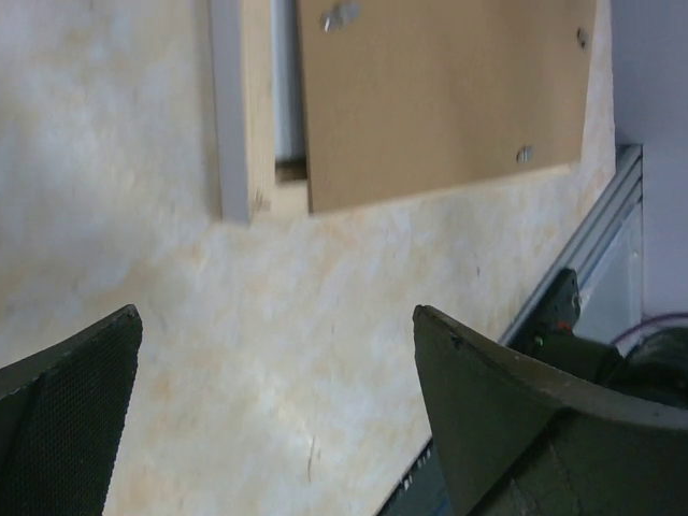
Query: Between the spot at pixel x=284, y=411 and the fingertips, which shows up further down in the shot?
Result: the spot at pixel x=284, y=411
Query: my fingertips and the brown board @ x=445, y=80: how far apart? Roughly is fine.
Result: 18 cm
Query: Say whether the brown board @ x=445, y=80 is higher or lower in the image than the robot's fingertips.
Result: higher
